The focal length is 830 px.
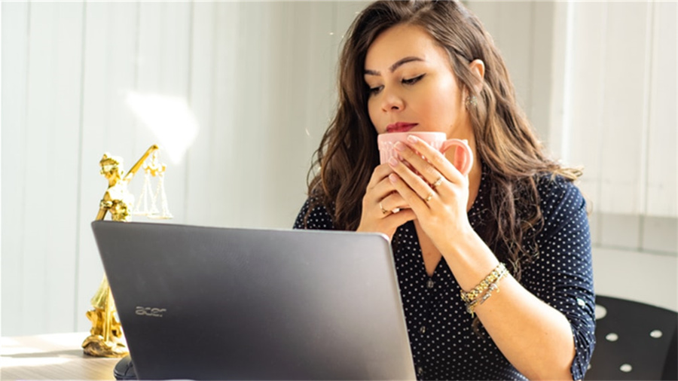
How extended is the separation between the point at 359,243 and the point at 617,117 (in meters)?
1.61

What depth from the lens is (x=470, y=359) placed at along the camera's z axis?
1.34 m

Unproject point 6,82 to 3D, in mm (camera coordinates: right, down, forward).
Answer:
(-883, -287, 2207)

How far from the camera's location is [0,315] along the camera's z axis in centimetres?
224

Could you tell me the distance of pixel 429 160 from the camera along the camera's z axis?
3.57 ft

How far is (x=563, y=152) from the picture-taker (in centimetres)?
238

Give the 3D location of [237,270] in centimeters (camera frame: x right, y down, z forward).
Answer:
(-10, 8, 83)

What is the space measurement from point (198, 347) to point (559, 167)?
0.83 m

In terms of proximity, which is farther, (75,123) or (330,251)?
(75,123)

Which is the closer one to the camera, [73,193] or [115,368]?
[115,368]

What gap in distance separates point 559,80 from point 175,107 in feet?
3.81

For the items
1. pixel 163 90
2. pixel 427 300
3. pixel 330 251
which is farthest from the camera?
pixel 163 90

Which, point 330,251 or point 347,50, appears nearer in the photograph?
point 330,251

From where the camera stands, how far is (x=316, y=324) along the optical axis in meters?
0.84

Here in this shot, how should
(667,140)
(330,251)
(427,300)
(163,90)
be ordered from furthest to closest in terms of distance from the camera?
(163,90), (667,140), (427,300), (330,251)

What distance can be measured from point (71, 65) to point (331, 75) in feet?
3.25

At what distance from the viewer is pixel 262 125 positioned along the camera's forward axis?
2842 mm

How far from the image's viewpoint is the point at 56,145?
231 centimetres

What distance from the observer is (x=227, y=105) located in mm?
2727

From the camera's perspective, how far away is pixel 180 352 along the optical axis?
903 millimetres

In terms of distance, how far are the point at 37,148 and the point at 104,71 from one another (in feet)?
1.00

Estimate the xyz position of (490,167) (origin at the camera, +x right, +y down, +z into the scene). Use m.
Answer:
(0.26, -0.04, 1.45)

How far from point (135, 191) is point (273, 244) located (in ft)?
5.75
